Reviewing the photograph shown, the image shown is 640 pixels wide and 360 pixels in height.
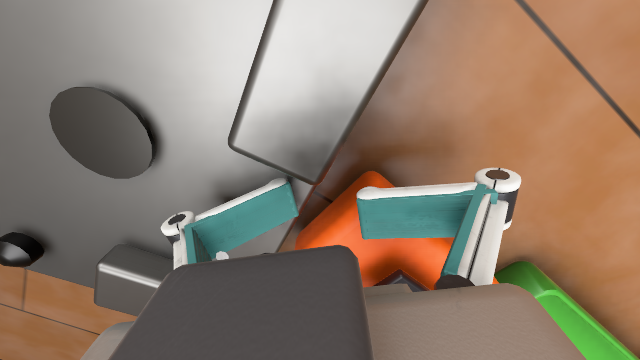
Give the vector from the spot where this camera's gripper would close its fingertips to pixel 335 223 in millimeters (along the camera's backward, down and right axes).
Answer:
(33, 32, 7)

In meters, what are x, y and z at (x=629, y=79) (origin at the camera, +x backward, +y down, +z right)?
(-0.125, -0.052, 0.161)

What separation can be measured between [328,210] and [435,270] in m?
0.076

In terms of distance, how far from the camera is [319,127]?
10.4cm

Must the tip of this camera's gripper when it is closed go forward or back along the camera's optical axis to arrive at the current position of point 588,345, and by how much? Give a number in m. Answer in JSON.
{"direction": "forward", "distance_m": 0.066}

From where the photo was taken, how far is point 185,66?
0.392 feet

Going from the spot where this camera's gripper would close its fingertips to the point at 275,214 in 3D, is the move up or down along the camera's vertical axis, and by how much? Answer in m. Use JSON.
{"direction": "down", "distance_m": 0.027}

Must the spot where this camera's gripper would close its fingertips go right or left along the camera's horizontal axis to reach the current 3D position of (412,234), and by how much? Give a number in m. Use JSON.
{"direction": "right", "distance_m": 0.042}

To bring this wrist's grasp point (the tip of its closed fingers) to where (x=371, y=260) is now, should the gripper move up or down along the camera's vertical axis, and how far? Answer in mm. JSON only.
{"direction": "down", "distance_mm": 55}

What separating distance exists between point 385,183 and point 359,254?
0.045m

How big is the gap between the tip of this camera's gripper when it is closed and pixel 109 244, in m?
0.169

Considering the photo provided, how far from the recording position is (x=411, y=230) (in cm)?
11.5

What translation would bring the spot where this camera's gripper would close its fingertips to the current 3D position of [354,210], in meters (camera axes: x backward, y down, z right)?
(0.040, 0.023, 0.017)

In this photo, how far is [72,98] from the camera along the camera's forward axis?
121 mm

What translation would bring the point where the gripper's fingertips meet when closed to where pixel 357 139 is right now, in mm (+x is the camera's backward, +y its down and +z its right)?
(28, -18, 20)

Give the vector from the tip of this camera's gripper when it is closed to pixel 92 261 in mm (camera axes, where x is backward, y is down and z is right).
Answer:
(-17, 71, -182)

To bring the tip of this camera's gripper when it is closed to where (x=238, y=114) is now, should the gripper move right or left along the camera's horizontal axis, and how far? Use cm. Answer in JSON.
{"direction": "left", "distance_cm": 3.7}

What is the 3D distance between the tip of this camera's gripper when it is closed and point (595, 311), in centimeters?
28.3

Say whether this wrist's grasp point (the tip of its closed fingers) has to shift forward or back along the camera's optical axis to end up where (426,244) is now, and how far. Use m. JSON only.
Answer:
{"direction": "back", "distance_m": 0.034}
